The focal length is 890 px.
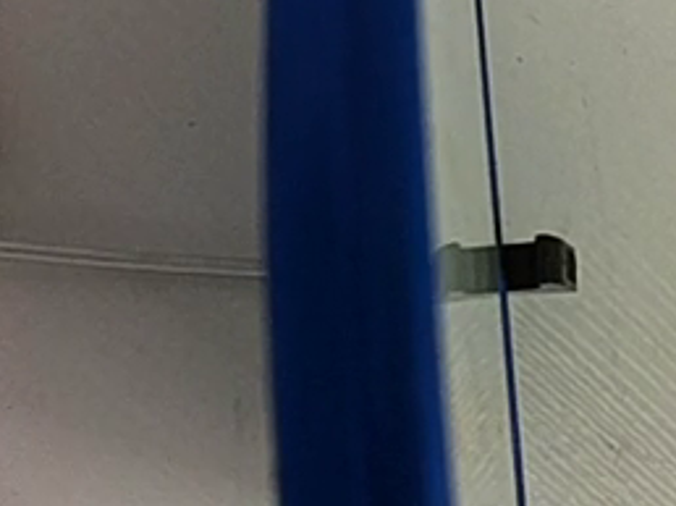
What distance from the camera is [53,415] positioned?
8.40 inches

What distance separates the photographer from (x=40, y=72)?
0.231 meters

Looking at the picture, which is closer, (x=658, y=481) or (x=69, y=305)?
(x=69, y=305)

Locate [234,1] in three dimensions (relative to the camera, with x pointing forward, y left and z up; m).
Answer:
(0.252, 0.031, 0.072)

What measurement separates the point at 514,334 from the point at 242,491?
9.2 cm

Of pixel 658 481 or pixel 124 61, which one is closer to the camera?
pixel 124 61

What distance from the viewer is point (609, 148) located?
0.282m

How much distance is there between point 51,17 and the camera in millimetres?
234

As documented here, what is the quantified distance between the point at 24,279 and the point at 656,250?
0.635 feet

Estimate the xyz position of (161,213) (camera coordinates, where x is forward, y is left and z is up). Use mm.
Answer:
(233, 47, 10)

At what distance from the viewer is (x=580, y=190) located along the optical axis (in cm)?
27.5

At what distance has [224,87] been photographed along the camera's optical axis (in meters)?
0.246

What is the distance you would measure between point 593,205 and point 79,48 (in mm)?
163

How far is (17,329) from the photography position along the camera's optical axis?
215 millimetres

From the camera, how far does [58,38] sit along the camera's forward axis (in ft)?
0.766

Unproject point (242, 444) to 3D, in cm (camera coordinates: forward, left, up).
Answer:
(22.6, 2.5, -4.9)

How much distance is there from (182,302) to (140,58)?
0.068 m

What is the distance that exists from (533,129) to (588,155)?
21 mm

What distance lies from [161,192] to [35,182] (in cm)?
3.4

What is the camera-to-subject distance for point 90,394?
21.7cm
